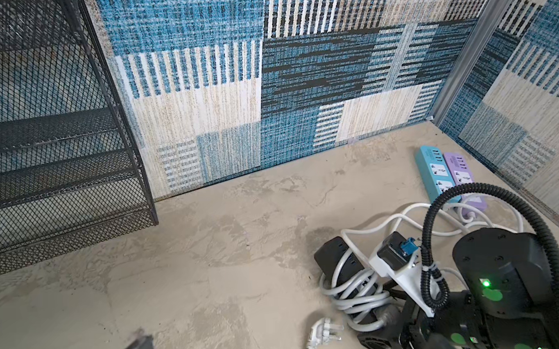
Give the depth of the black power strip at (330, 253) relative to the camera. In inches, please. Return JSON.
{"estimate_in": 16.1}
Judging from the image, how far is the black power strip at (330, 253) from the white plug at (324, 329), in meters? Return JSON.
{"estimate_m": 0.102}
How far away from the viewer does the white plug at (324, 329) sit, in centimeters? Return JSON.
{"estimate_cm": 38.1}
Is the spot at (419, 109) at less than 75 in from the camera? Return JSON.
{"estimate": true}
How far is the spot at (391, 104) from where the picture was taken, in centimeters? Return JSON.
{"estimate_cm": 69.7}
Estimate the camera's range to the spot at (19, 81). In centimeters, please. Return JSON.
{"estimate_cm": 32.3}
